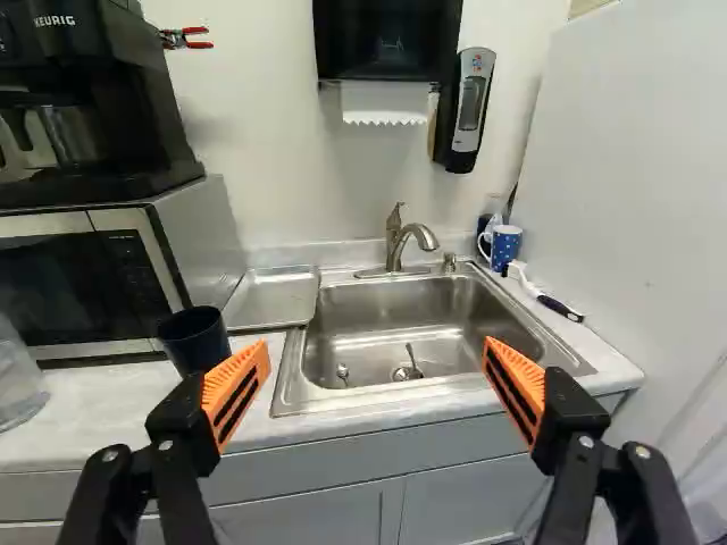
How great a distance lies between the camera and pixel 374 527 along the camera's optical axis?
66.9 centimetres

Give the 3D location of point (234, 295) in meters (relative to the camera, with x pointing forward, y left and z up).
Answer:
(0.749, 0.386, -0.034)

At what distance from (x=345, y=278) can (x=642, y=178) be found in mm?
742

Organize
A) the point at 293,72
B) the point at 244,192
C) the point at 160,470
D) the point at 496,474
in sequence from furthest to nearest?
the point at 244,192 > the point at 293,72 > the point at 496,474 > the point at 160,470

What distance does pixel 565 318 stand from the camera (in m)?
0.68

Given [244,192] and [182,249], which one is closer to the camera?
[182,249]

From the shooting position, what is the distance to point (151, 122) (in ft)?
1.67

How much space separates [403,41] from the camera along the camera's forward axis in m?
0.53

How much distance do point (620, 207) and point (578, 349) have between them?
31.0 centimetres

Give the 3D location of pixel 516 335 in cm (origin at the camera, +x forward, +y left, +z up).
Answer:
(69.1, -36.4, -13.3)

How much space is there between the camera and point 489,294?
2.695 feet

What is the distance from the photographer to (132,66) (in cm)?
44.7

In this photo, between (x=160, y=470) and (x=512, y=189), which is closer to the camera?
(x=160, y=470)

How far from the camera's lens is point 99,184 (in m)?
0.44

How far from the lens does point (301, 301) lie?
30.09 inches

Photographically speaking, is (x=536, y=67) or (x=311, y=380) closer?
(x=311, y=380)

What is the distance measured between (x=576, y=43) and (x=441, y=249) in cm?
62.4

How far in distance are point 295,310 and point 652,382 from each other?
0.79 metres

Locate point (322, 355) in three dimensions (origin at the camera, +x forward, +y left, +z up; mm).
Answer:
(791, 151, -212)

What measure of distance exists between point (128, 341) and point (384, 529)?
743 millimetres

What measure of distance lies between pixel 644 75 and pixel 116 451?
0.84 m

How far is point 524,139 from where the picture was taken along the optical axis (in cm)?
85.5

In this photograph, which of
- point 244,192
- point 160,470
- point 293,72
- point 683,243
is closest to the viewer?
point 160,470
